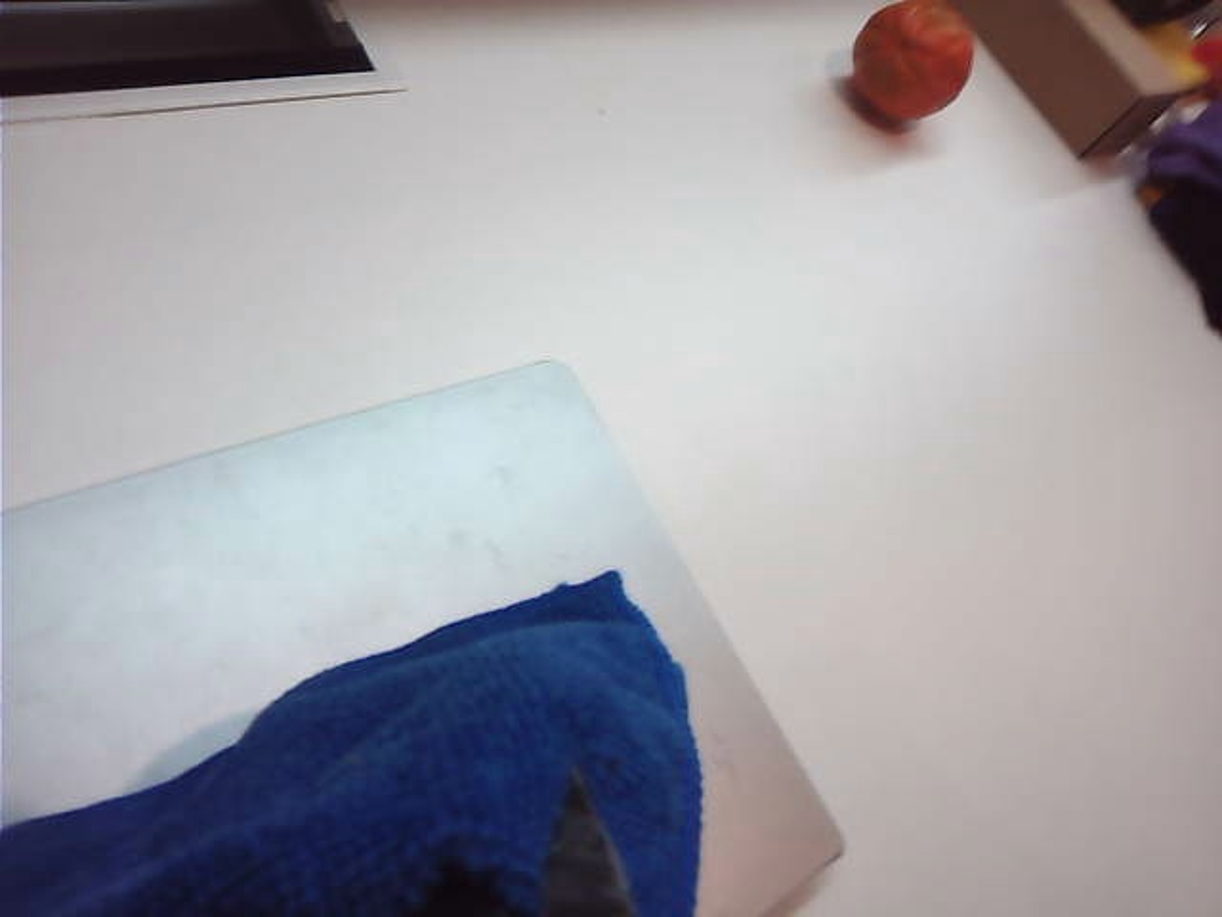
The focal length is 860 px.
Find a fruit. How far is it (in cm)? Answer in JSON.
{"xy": [913, 46], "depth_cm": 55.6}
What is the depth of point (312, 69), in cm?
43.9
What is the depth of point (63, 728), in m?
0.255
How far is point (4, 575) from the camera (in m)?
0.267
